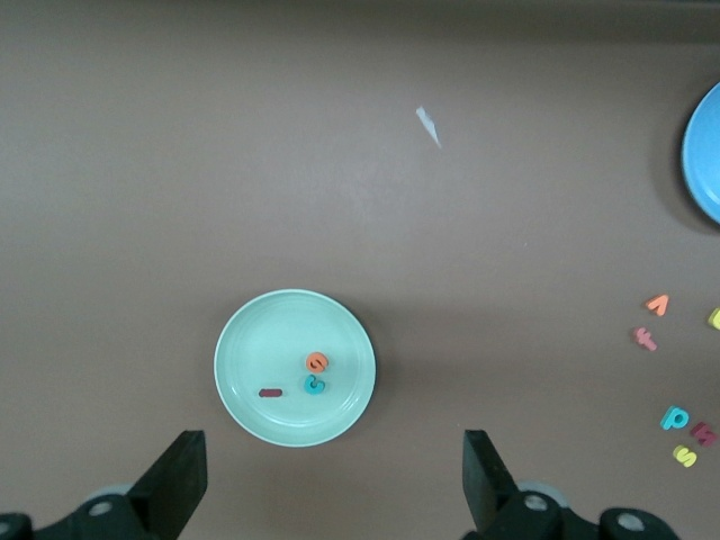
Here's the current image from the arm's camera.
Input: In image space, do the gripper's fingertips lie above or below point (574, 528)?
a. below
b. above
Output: b.
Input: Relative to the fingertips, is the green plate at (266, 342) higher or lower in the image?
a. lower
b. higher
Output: b.
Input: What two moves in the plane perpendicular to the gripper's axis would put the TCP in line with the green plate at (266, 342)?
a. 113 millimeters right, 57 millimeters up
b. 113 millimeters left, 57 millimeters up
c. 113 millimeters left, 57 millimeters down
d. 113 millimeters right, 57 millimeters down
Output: c.
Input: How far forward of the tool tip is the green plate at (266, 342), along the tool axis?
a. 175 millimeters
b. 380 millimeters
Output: b.
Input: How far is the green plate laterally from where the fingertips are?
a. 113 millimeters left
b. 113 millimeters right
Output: a.
